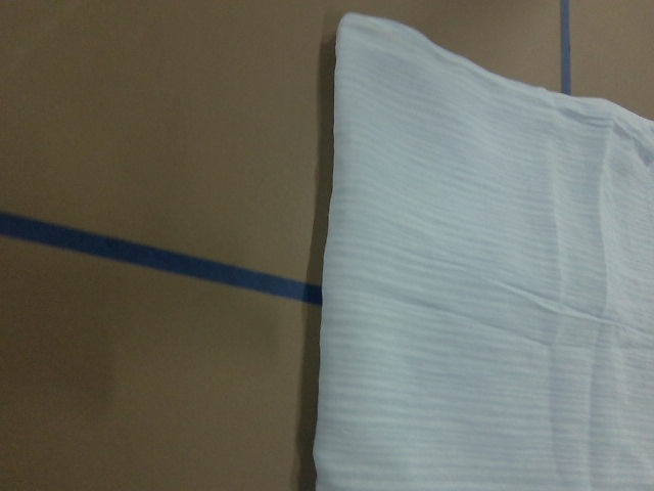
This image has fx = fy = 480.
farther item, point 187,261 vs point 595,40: point 595,40
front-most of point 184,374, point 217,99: point 184,374
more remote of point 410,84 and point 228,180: point 410,84
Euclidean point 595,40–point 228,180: 32.9 cm
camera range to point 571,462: 26.9 cm
